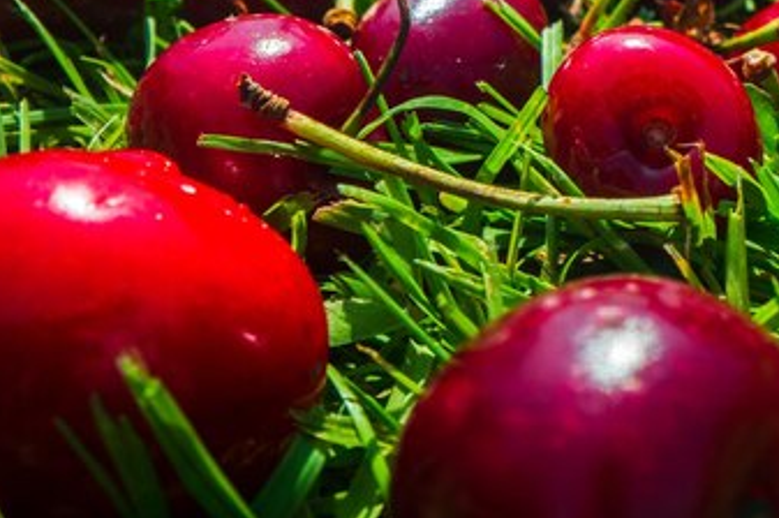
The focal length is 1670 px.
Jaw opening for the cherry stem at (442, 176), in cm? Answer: 0.2 centimeters
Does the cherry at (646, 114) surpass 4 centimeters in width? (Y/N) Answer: N
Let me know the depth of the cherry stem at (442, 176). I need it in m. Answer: 0.157 meters
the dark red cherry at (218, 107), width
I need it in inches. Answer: 1.0 inches
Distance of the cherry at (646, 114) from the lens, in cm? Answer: 17.7 centimeters
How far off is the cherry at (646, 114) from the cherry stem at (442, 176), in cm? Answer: 2.8 centimeters
